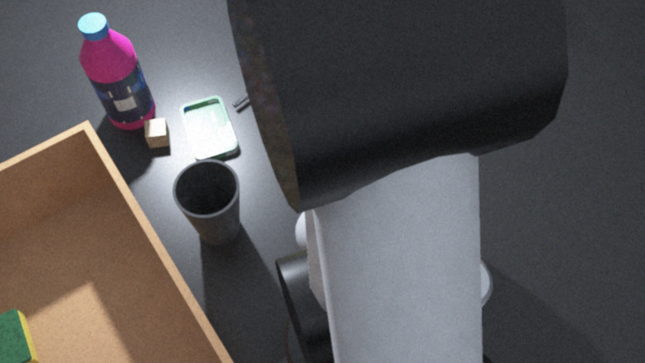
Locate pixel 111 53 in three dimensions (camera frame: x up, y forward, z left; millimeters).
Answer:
(146, 669, 241)

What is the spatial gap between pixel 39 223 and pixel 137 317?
0.176m

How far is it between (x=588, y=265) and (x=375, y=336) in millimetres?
503

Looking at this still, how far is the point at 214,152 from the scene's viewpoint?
0.757 m

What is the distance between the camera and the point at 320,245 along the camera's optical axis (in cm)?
28.3

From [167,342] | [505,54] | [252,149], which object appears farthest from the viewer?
[252,149]

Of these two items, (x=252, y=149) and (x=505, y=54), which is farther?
(x=252, y=149)

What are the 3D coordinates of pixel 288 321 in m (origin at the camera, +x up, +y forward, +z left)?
(-0.147, 0.622, 0.036)

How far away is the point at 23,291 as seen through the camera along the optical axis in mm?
665

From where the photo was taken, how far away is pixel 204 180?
666 millimetres

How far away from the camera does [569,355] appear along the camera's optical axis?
63.9cm

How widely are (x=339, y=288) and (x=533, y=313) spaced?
0.456 metres

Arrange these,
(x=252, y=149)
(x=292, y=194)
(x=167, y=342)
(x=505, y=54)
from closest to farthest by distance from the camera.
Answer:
(x=505, y=54)
(x=292, y=194)
(x=167, y=342)
(x=252, y=149)

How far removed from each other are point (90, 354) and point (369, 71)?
549 mm

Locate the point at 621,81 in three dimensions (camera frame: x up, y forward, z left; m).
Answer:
(0.138, 0.822, -0.414)

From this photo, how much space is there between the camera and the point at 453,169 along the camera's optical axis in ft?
0.810

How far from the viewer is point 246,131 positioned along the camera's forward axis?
30.58 inches

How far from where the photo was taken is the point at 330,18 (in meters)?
0.206

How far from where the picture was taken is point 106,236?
0.698 meters

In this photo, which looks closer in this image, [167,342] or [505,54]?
[505,54]

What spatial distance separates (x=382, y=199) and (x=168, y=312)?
18.71 inches

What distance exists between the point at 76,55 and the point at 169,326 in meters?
0.430
